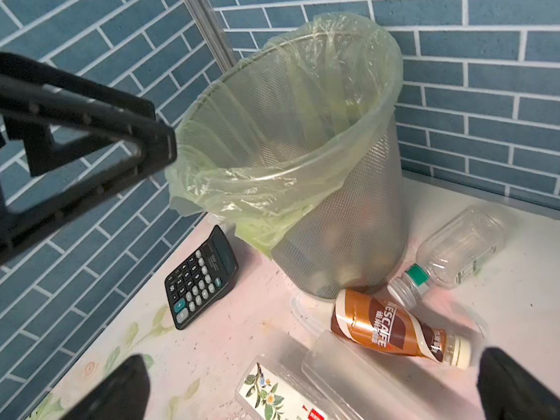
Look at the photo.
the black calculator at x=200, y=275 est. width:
14.3 centimeters
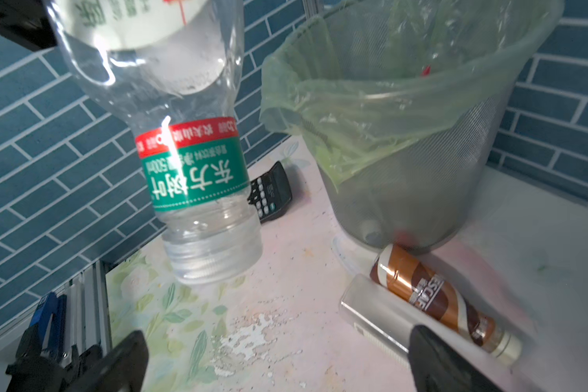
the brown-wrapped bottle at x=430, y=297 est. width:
4.0 centimeters
